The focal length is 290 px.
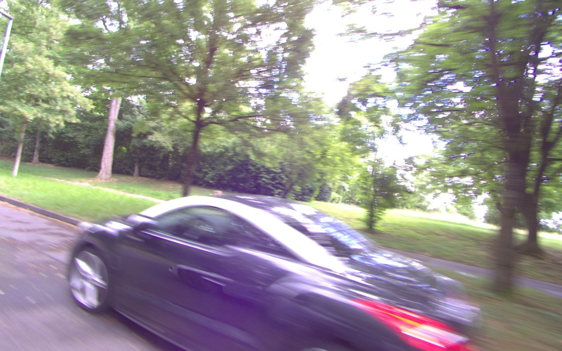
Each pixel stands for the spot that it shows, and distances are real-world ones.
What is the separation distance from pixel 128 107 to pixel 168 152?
261 inches

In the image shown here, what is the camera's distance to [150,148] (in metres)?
22.4

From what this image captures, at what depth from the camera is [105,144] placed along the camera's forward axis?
788 inches

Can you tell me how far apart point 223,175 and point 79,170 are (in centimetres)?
1311

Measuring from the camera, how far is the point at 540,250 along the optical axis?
1020 centimetres

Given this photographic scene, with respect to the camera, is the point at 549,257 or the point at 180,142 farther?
the point at 180,142

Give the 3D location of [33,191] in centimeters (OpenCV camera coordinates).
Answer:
(-775, 49, 922)

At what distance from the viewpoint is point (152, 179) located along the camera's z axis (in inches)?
842

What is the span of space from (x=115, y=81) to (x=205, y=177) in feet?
39.0

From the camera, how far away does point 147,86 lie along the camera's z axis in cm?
706

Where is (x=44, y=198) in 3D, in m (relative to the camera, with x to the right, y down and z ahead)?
(-6.59, 0.62, 8.21)

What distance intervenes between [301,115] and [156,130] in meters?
16.6

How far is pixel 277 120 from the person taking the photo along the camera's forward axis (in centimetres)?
844

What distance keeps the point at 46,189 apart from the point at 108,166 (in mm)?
11199

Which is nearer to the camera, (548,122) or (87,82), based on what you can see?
(548,122)

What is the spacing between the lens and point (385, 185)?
11870 millimetres

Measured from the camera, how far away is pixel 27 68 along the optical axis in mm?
11253

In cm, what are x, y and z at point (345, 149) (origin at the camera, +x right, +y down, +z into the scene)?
(289, -114, 1322)

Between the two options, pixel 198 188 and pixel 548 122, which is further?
pixel 198 188

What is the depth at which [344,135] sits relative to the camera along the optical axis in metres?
11.8

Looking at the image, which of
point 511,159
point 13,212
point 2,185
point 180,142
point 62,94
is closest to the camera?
point 511,159

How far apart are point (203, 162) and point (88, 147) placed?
11.9 meters

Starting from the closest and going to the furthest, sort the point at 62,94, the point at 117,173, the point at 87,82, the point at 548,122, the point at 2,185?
the point at 548,122 → the point at 87,82 → the point at 2,185 → the point at 62,94 → the point at 117,173
